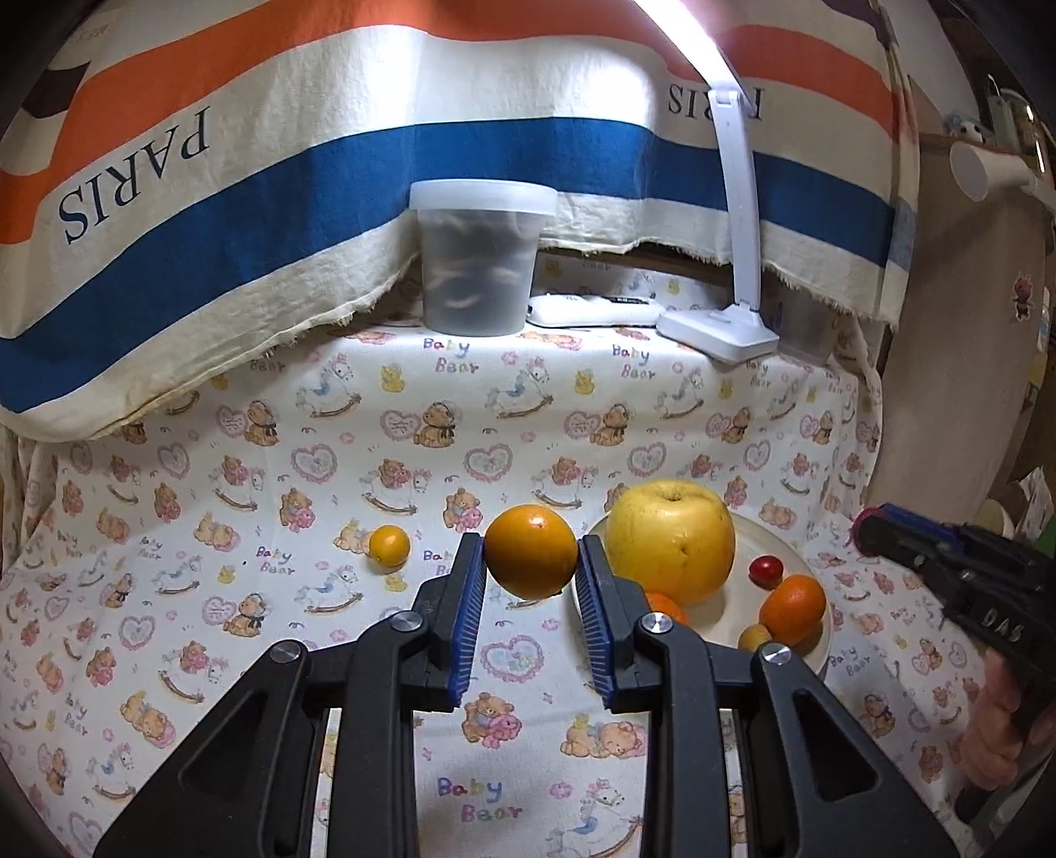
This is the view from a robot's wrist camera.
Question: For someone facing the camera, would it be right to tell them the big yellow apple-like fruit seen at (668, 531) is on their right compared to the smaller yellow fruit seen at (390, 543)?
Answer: no

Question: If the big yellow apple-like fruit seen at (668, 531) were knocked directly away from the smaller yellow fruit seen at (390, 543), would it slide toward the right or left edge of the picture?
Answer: right

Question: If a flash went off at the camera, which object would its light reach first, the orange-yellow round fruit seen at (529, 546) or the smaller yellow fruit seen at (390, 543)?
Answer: the orange-yellow round fruit

